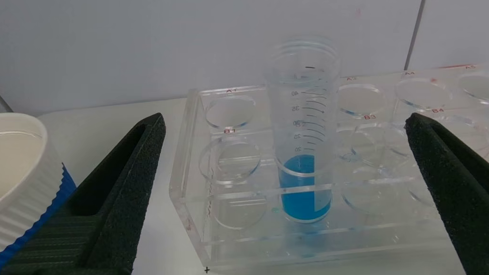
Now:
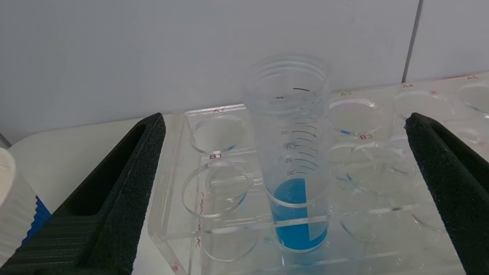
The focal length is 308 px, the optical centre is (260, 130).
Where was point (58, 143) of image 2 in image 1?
[70, 120]
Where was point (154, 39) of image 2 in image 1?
[168, 21]
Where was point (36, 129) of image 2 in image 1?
[48, 106]
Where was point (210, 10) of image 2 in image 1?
out of view
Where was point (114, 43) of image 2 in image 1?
[129, 23]
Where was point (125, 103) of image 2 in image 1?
[136, 82]
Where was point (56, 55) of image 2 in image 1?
[71, 34]
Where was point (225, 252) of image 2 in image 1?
[235, 222]
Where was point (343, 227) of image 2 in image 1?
[345, 201]
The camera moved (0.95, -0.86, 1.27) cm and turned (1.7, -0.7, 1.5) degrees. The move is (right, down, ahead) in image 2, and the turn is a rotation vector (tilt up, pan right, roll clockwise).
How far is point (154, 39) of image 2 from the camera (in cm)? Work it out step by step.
Match in image 1: (168, 21)
Lens distortion: small
With the camera's turn undone = (168, 21) rotated by (-1.7, 0.7, -1.5) degrees = (170, 34)
Disparity in x = 170 − 154 = 16 px
Pixels from centre = 170 − 260 = -90 px
Depth = (focal length × move right − pixels from centre × move ahead) / disparity = (308 × 0.95 − (-90) × 1.27) / 16 = (292.6 − (-114.3)) / 16 = 406.9 / 16 = 25.4 cm
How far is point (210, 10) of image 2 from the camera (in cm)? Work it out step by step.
Match in image 1: out of view, so can't triangulate
Estimated depth ≈ 24.4 cm
